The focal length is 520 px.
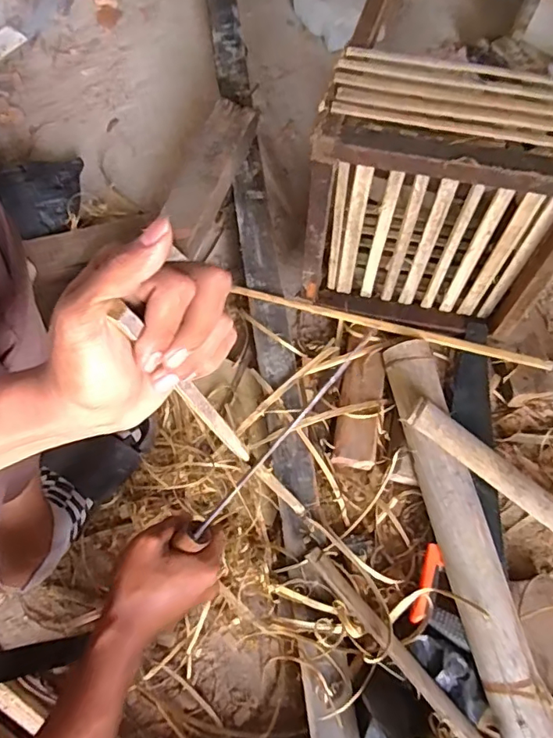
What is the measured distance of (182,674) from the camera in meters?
0.64

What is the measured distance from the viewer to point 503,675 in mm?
582

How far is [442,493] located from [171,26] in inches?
40.00

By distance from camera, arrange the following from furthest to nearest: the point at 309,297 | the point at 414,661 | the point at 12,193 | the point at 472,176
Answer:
the point at 12,193
the point at 309,297
the point at 414,661
the point at 472,176

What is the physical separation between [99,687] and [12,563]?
0.897ft

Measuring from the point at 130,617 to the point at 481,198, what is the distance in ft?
1.74

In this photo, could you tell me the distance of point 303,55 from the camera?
1027mm

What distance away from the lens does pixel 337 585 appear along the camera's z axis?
61.2 cm

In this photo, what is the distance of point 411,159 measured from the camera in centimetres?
51.5

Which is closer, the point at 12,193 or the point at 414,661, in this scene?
the point at 414,661

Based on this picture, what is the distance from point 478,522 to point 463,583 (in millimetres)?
77

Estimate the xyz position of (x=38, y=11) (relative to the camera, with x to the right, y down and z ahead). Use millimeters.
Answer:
(-475, -710, 1076)

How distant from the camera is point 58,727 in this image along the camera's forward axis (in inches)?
13.70

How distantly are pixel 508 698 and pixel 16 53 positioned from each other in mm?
1320

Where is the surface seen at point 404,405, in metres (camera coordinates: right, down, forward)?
(0.173, 0.051, 0.703)

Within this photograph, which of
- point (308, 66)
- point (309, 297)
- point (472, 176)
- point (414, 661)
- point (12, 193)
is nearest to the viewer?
point (472, 176)

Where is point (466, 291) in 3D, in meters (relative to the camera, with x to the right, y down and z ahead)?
(0.259, -0.103, 0.718)

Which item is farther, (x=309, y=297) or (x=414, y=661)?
(x=309, y=297)

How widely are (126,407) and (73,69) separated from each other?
1.01m

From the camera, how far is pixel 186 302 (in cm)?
25.4

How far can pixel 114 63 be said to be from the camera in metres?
1.04

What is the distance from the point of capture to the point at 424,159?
0.51 m
